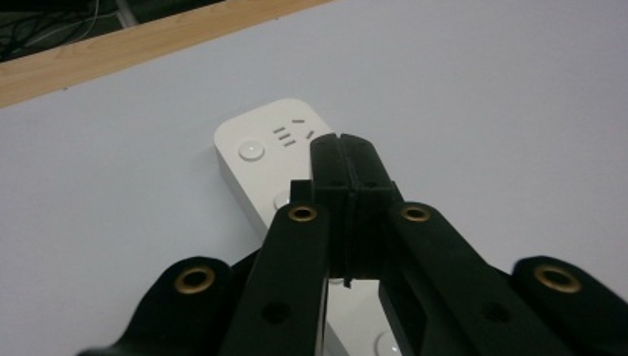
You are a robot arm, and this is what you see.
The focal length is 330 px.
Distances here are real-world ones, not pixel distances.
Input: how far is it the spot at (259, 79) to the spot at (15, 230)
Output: 198 mm
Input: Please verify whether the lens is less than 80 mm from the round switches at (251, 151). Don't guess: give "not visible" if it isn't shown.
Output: no
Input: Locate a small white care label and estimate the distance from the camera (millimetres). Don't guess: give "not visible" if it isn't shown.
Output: not visible
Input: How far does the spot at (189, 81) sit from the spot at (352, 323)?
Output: 237 mm
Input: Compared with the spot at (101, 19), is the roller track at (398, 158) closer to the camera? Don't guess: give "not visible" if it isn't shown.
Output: not visible
